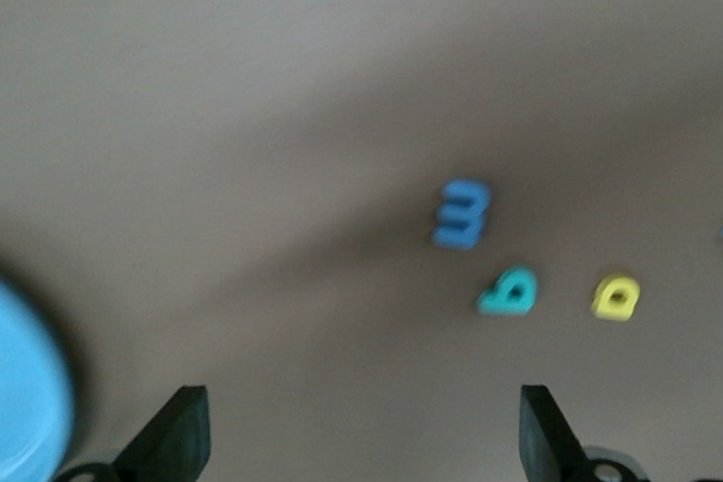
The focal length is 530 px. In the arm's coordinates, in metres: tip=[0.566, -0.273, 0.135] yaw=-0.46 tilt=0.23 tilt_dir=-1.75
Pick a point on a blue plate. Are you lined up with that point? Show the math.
Blue plate: at (7, 388)
Spot straight below the gripper: (363, 228)
Error right in the picture ~ -0.212 m
Error up in the picture ~ -0.087 m
Picture right, in the arm's axes = (cos(yaw), sin(yaw)) = (cos(-0.46), sin(-0.46)) = (0.896, -0.444)
Picture up, in the arm's axes = (-sin(yaw), cos(yaw)) = (0.444, 0.896)
Move = error right * picture right + error up * picture up = -0.212 * (0.896, -0.444) + (-0.087) * (0.444, 0.896) = (-0.229, 0.016) m
Goal = tip + move = (0.566, -0.273) + (-0.229, 0.016) = (0.337, -0.257) m
Distance to move = sqrt((-0.229)**2 + 0.016**2) = 0.230 m
Lined up (within 0.02 m)? 0.230 >= 0.02, so no
